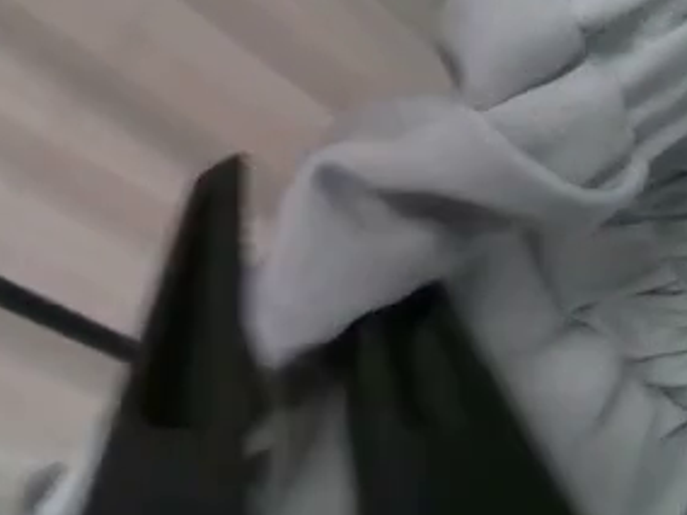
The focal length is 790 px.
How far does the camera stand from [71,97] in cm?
114.7

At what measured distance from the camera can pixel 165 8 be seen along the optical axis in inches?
46.10

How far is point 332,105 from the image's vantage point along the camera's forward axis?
140.9 cm

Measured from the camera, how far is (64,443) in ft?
4.54

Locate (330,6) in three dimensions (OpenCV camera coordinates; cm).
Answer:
(-2.4, -42.6, 131.7)

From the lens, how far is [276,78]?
1327 mm

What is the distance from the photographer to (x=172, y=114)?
4.134 ft

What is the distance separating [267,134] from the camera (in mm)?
1377

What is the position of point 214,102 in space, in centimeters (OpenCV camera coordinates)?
(-21.8, -26.1, 129.6)

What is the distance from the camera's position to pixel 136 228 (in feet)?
4.29

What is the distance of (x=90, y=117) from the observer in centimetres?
117.5

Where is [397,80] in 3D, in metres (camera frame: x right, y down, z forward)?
(0.096, -0.325, 1.459)
